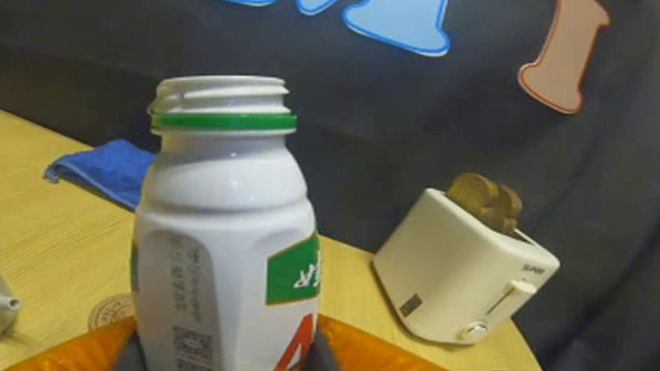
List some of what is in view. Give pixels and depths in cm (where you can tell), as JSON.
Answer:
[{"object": "white toaster", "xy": [462, 280], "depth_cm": 35.7}, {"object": "white water bottle", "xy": [221, 257]}]

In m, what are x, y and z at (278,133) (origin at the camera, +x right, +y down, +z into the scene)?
(-0.012, -0.014, 0.088)

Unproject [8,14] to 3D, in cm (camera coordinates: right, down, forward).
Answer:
(-49.6, -33.0, 39.6)

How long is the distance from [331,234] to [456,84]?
324 mm

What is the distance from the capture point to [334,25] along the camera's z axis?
0.488 metres

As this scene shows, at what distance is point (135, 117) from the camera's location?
0.530 m

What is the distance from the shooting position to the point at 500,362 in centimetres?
39.7

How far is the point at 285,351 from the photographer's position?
10.3cm

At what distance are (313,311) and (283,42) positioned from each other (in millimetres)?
477

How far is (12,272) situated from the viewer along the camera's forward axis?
20.0 cm

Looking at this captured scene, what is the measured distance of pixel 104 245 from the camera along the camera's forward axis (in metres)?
0.291

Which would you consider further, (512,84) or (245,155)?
(512,84)

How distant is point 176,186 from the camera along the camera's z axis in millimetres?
81

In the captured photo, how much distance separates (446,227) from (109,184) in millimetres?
391

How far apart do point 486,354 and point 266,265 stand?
17.37 inches

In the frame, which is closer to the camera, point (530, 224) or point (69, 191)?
point (69, 191)

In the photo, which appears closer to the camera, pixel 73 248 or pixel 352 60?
pixel 73 248

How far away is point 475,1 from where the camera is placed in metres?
0.472
